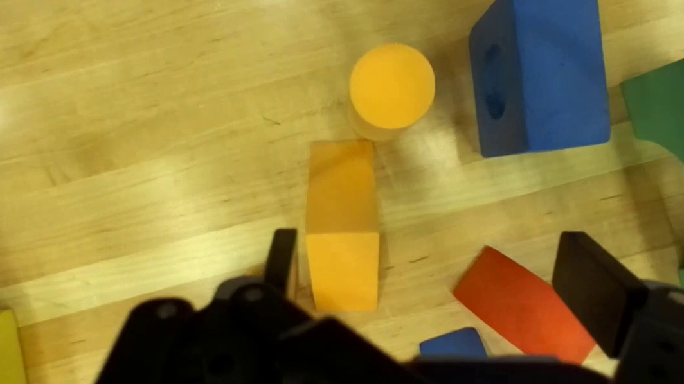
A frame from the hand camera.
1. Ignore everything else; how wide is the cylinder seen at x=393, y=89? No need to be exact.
4 cm
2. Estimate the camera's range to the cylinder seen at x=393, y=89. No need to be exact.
21 cm
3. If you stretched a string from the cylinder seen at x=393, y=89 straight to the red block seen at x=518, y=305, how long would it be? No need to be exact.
13 cm
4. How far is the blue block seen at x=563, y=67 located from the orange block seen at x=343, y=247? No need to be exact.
13 cm
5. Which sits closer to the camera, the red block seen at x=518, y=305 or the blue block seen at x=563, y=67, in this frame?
the blue block
